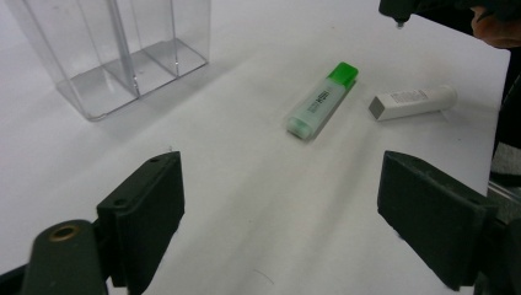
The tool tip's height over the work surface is 0.080 metres.
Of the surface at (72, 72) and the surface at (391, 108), the surface at (72, 72) is higher.
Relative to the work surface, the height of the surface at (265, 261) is 0.000 metres.
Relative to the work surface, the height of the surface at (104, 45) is 0.058 metres.
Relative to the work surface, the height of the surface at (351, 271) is 0.000 metres.
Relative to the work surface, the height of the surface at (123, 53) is 0.047 metres.
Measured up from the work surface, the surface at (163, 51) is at 0.035 metres.
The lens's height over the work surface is 0.170 metres.
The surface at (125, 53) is 0.046 metres above the work surface.
